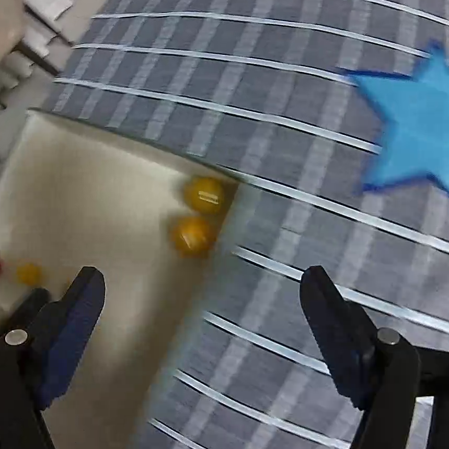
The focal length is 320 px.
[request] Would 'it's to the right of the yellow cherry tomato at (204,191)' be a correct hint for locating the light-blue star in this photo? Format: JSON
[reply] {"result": "yes"}
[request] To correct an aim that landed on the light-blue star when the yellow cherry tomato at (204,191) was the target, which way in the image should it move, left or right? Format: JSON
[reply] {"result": "left"}
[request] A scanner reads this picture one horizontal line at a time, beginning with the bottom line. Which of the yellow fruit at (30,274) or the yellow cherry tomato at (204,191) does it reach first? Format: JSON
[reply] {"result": "the yellow fruit"}
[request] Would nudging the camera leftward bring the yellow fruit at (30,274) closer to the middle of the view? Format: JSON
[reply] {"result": "yes"}
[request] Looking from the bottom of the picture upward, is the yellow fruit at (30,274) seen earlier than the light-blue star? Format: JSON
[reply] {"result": "yes"}
